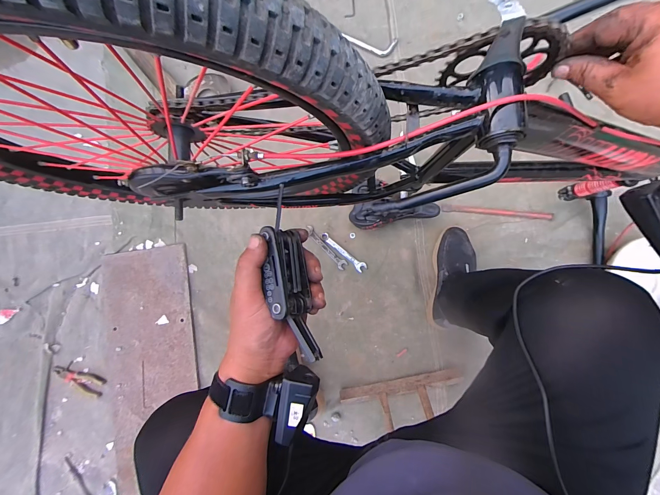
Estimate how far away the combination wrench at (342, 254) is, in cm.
81.8
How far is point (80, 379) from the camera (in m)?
0.892
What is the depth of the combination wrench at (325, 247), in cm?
82.3
